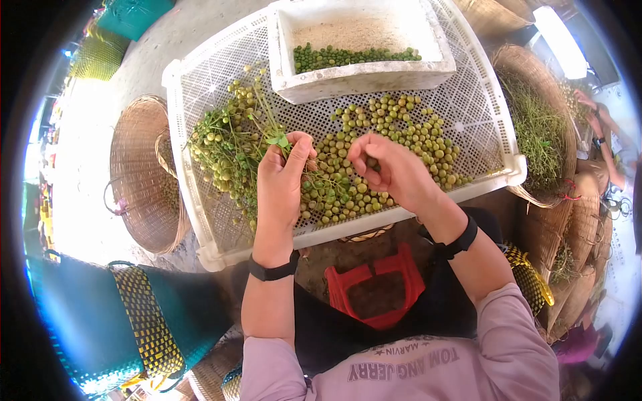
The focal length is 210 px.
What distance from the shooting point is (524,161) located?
0.31 meters

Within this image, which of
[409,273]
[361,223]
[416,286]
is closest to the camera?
[361,223]

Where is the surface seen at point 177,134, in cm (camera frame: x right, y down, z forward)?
(-41.4, -19.3, 38.4)

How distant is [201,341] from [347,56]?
1263 millimetres

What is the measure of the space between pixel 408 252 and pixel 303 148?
2.497ft

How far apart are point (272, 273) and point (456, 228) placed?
0.25m

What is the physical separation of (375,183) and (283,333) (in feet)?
0.95

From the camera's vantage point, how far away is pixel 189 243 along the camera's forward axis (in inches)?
40.40

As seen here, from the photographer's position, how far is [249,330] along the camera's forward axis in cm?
27.8

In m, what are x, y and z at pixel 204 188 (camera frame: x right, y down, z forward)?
(-0.334, -0.051, 0.436)

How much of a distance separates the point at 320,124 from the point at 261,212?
24.6 cm

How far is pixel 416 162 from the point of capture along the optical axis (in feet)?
0.75

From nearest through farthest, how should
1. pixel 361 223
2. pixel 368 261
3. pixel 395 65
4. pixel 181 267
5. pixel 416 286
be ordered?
1. pixel 395 65
2. pixel 361 223
3. pixel 416 286
4. pixel 368 261
5. pixel 181 267

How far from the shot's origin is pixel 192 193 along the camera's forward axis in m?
0.43

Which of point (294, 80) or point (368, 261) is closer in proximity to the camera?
point (294, 80)

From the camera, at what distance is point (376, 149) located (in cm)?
23.6

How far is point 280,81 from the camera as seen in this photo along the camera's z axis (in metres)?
0.28

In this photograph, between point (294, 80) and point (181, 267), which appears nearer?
point (294, 80)

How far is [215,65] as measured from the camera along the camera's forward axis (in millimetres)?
375

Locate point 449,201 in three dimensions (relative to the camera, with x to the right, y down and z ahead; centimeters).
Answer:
(14.7, -1.0, 24.1)

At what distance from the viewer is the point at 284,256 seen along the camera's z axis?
26.4cm

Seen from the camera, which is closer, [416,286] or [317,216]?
[317,216]

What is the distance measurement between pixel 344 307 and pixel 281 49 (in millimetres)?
752
